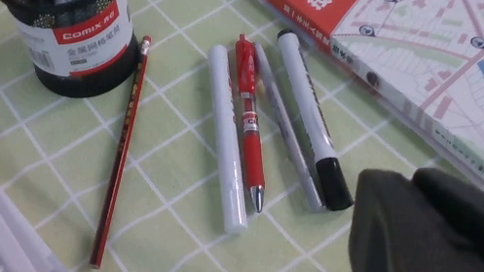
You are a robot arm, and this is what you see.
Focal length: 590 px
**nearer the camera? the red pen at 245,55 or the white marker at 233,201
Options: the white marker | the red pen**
the white marker

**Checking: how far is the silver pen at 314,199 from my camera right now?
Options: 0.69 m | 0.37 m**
0.37 m

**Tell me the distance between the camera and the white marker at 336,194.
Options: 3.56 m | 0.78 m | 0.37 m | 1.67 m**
0.37 m

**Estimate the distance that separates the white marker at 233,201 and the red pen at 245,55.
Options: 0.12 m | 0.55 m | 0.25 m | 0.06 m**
0.12 m

